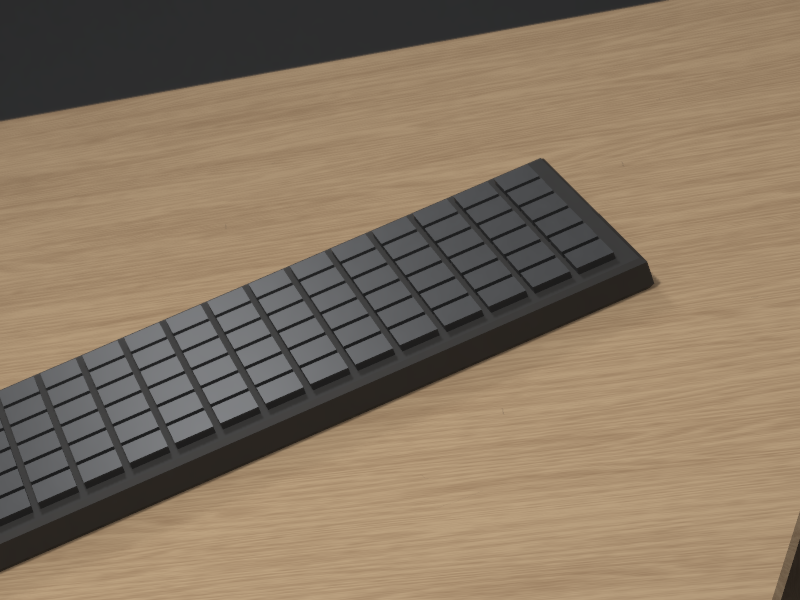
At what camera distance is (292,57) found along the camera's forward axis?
341.2cm

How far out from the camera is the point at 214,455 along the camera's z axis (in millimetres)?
1090

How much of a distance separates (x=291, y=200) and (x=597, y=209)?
175 millimetres

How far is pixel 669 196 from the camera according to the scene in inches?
46.57

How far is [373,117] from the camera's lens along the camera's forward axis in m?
1.363

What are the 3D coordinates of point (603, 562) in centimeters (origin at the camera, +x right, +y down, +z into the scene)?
(6.8, 8.8, 95.5)

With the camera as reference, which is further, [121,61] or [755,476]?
[121,61]

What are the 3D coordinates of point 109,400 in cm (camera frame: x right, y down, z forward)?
(-11.7, 4.1, 114.6)

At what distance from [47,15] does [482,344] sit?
2.829m

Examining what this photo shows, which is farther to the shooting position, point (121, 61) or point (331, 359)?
point (121, 61)

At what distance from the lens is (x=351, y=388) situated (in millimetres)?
1096

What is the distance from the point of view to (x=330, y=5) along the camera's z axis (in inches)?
138.90

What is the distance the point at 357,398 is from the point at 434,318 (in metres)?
0.050

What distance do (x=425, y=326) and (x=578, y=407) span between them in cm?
8.7

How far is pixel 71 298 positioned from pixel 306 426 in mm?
231

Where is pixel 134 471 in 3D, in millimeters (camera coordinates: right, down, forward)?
(-102, 66, 1092)

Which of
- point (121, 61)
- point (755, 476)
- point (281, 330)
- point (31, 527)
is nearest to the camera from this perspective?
point (755, 476)

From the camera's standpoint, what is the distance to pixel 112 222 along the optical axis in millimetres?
1354

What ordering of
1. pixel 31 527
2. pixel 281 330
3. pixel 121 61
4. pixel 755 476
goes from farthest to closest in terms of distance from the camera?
1. pixel 121 61
2. pixel 281 330
3. pixel 31 527
4. pixel 755 476

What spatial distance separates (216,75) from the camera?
3.442 meters

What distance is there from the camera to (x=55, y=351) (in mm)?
1246

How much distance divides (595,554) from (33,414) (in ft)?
0.966

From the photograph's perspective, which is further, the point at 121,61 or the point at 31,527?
the point at 121,61
